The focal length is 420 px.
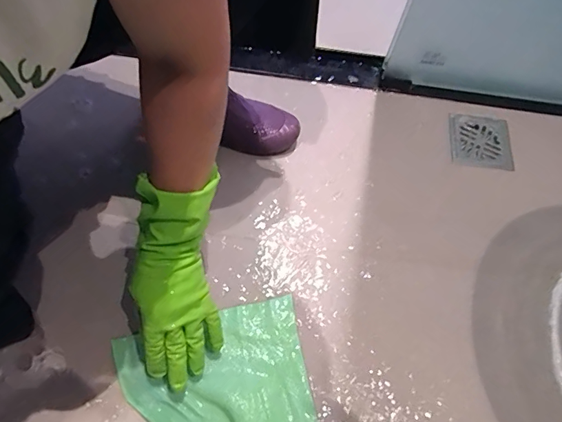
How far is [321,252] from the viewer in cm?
59.7

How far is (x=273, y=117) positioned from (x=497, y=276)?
39.2 centimetres

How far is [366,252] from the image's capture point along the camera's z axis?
1.999ft

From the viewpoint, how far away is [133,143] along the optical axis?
0.643 metres

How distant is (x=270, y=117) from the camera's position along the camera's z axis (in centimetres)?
63.8

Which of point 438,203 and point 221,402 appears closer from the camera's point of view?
point 221,402

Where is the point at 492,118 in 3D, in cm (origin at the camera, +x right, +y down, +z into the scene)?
(35.9, -15.7, 71.9)

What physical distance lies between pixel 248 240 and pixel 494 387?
1.209ft

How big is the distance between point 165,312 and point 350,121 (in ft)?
1.389

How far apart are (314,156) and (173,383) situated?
377 millimetres

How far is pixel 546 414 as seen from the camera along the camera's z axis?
523 mm

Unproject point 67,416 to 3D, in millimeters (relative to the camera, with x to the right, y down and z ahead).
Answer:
(-249, 239, 496)

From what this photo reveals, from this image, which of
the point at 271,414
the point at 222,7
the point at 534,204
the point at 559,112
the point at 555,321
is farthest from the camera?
the point at 559,112

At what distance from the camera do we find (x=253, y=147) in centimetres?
64.5

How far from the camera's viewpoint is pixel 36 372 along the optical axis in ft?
1.669

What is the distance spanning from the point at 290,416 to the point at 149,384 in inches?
6.81

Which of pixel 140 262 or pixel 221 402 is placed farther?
pixel 221 402

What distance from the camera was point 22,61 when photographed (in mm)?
230

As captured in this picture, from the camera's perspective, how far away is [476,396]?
1.746 ft

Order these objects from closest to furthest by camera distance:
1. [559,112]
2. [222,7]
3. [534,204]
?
1. [222,7]
2. [534,204]
3. [559,112]

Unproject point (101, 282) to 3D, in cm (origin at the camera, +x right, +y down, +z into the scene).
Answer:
(-23.5, 9.4, 55.7)

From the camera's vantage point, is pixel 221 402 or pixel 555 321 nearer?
pixel 221 402

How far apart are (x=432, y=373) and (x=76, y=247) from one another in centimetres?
49.3
